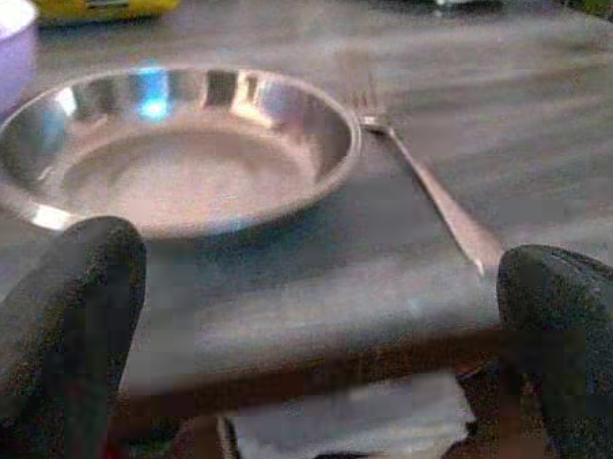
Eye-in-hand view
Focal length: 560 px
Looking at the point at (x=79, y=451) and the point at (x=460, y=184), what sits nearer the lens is the point at (x=79, y=451).
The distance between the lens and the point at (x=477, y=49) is 458 mm.
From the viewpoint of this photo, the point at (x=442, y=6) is 575 mm away.
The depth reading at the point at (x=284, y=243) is 228 mm.
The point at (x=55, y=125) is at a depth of 258 mm.
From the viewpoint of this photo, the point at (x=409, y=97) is 361 mm away.
